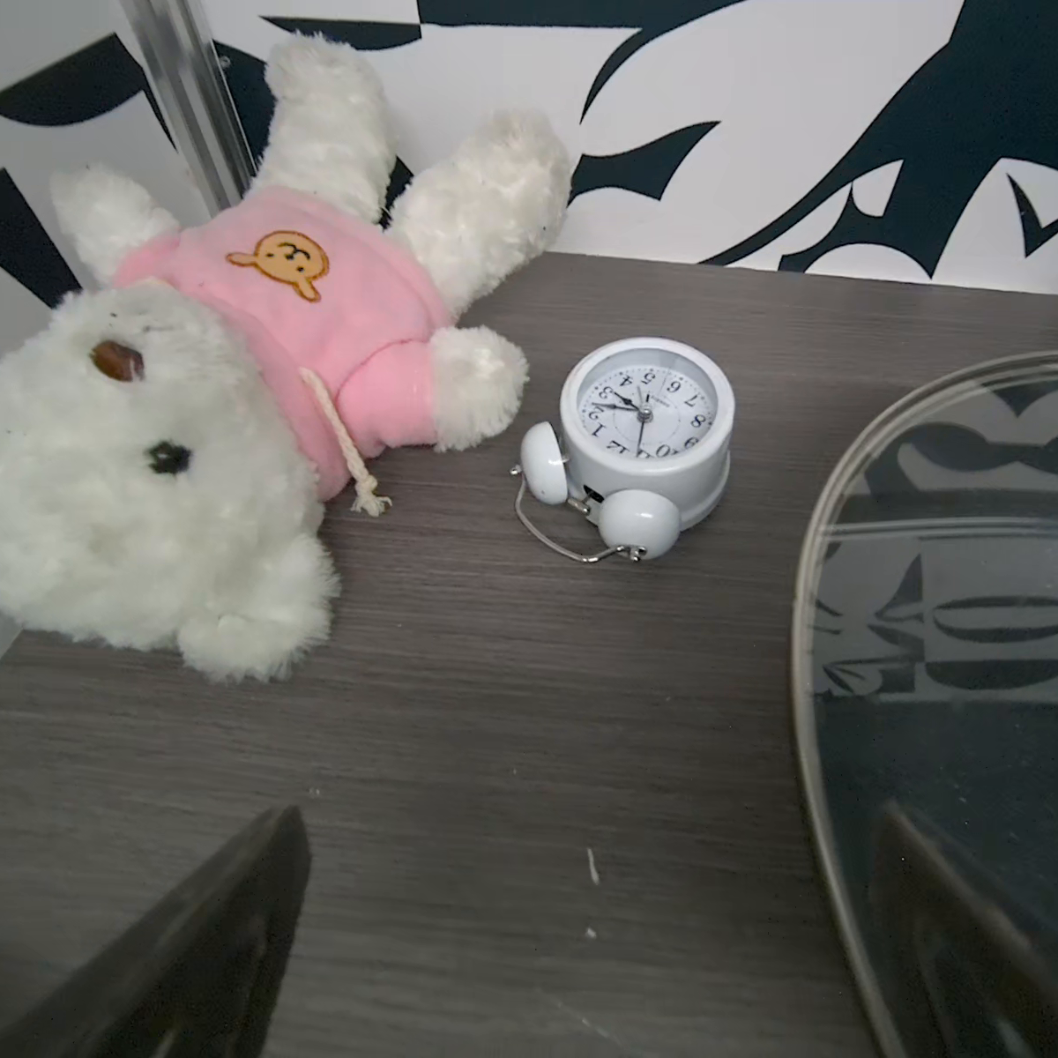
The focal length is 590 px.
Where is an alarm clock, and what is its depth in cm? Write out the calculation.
Location: (633, 465)
Edge pixels: (561, 403), (709, 511)
Apparent size = sqrt((709 - 561)^2 + (511 - 403)^2) = 183 px
Real size ≈ 8.1 cm
Depth = focal length * real size / apparent size = 590 * 8.1 / 183 = 26.1 cm
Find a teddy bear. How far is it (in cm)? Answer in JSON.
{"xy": [128, 475], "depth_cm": 18.9}
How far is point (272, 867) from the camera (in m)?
0.087
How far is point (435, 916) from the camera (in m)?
0.190
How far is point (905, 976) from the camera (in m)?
0.086
